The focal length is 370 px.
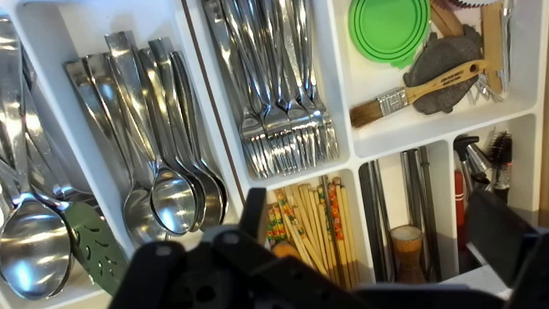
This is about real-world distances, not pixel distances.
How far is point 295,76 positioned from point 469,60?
0.209 meters

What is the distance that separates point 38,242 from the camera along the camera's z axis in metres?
0.362

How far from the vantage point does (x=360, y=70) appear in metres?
0.412

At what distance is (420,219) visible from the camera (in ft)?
1.599

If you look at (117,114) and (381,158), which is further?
(381,158)

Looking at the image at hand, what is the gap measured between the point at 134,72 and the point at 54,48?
6.4 centimetres

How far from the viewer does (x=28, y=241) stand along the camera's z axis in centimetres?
36.0

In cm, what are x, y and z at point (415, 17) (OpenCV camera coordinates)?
(15.3, -14.9, 40.0)

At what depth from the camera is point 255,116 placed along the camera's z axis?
38.9 cm

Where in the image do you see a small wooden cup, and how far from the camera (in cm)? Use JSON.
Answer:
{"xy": [407, 241], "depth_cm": 45.9}

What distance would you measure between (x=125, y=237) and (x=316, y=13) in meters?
0.290

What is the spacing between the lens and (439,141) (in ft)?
1.404

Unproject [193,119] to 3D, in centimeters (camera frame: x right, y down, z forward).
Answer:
(-7.9, -3.4, 37.0)

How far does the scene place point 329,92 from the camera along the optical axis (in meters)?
0.393

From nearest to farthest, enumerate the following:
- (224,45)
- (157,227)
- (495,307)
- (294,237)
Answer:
(495,307)
(224,45)
(157,227)
(294,237)

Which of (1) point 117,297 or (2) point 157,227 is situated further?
(2) point 157,227

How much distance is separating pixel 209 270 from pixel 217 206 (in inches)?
11.28

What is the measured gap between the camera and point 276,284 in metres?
0.086
